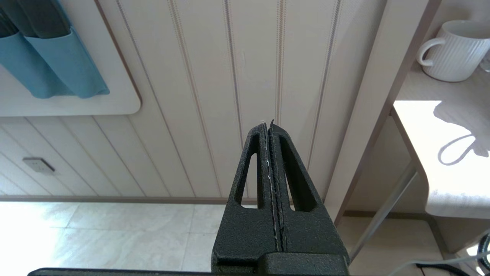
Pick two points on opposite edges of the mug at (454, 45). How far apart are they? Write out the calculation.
Real size ≈ 10.6 cm
Endpoints: (439, 30), (476, 67)
Size in pixels = √((476 − 439)² + (67 − 30)²) = 52 px
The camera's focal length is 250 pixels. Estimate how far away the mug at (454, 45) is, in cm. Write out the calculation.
Depth = focal length × real size ÷ size in pixels = 250 × 10.6 ÷ 52 = 51.0 cm
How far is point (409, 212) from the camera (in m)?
1.078
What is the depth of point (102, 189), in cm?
115.5
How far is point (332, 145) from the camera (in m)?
0.864
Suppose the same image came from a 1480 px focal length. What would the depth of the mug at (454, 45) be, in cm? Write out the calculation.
Depth = focal length × real size ÷ size in pixels = 1480 × 10.6 ÷ 52 = 301.7 cm
